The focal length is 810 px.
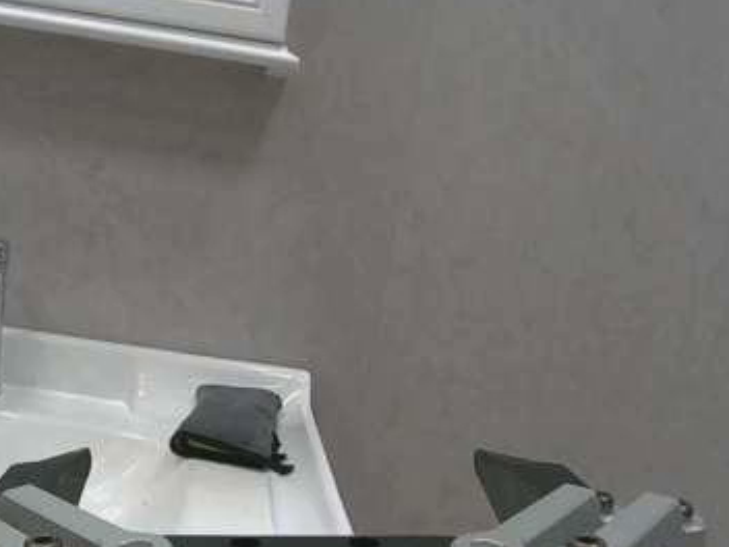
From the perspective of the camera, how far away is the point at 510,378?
43.24 inches

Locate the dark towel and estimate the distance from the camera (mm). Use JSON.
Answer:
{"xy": [230, 425], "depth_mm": 889}

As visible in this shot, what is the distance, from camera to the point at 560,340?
1101 millimetres

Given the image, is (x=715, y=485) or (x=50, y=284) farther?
(x=715, y=485)

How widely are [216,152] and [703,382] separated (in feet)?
2.309

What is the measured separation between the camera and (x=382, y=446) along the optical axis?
1.087 m

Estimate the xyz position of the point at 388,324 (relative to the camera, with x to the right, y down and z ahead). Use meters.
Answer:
(0.028, 0.066, 1.066)

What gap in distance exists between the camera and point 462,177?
41.49 inches

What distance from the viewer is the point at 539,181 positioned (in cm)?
106.8

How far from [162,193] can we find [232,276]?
138 mm

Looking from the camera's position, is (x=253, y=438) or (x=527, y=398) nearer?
(x=253, y=438)

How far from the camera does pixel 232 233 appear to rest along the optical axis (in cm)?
101.9

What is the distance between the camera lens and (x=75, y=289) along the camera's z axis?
996mm

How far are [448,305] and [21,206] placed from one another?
0.559 m

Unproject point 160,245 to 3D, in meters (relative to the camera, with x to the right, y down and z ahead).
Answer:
(-0.259, -0.035, 1.006)

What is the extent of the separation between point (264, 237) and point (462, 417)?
0.355 metres

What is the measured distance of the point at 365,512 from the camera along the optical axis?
3.581ft

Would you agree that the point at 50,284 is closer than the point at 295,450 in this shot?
No
